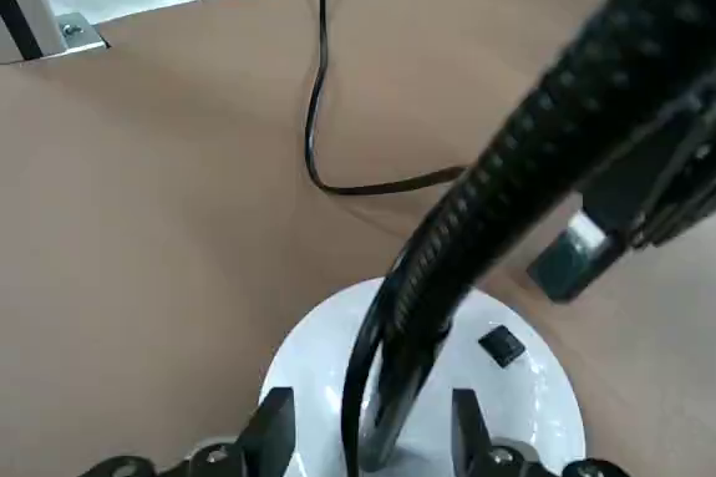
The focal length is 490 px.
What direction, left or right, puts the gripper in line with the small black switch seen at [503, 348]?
Right
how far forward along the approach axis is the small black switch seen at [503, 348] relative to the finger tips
6.5 centimeters
